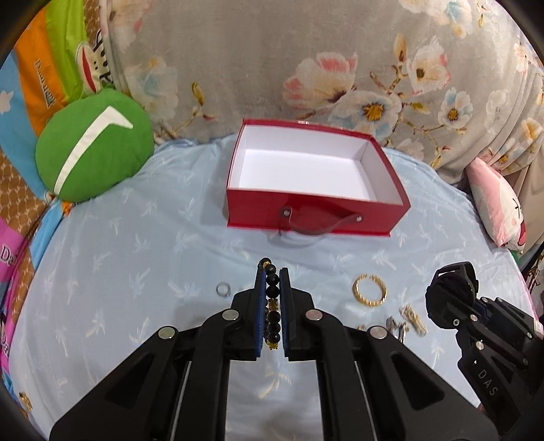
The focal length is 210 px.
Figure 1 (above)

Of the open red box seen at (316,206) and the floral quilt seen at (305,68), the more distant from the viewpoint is the floral quilt.
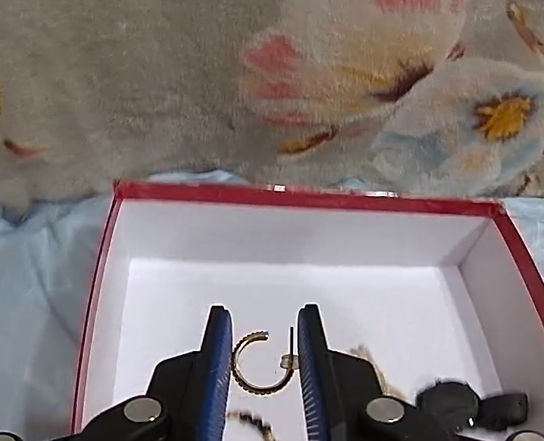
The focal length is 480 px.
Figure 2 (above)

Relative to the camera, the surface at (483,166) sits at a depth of 19 inches.
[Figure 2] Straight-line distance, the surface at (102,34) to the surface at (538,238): 19 inches.
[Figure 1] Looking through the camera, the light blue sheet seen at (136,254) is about 12 inches away.
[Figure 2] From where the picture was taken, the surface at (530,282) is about 14 inches away.
